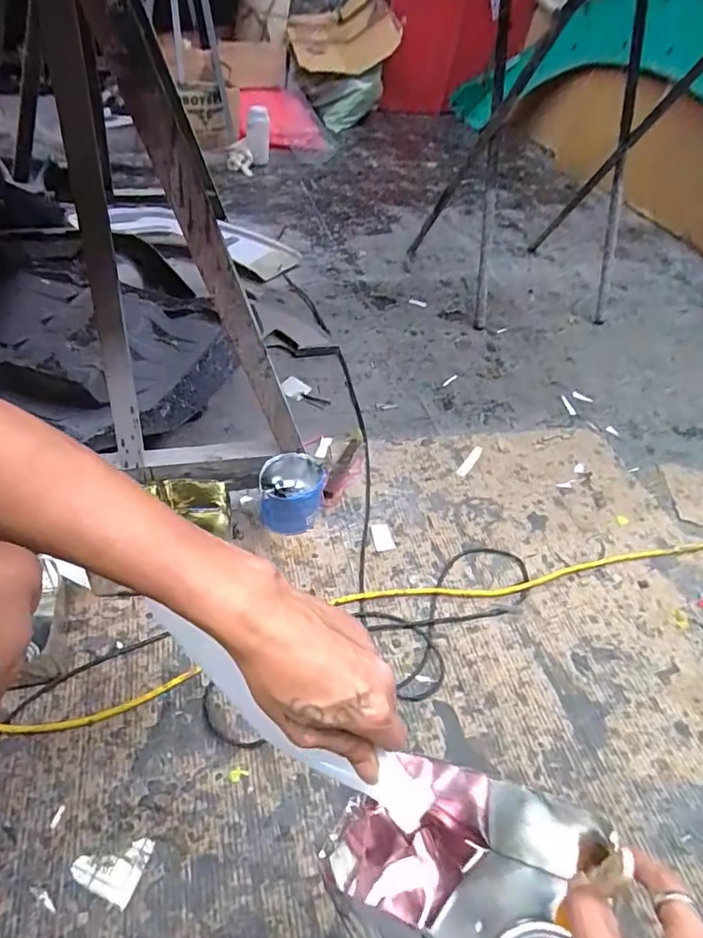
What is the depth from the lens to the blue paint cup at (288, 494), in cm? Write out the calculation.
Edge pixels: (292, 452), (292, 535)
Real span across the line of sight ≈ 15.2 cm
Span in pixels = 535 − 452 = 83 px
Focal length ≈ 540 px
Depth = focal length × real span / span in pixels = 540 × 15.2 / 83 = 98.9 cm
